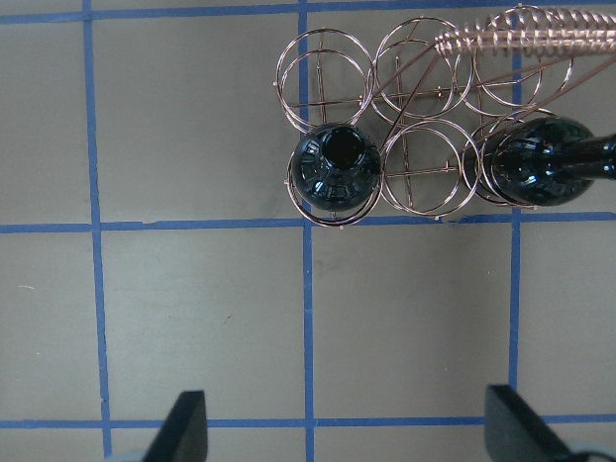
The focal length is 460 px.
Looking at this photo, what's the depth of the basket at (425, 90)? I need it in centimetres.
Roughly 50.9 centimetres from the viewpoint.
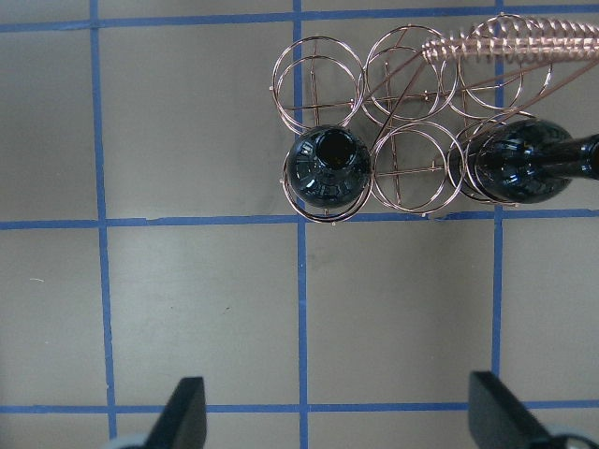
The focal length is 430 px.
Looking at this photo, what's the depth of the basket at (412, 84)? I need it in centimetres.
Roughly 50.8 centimetres from the viewpoint.
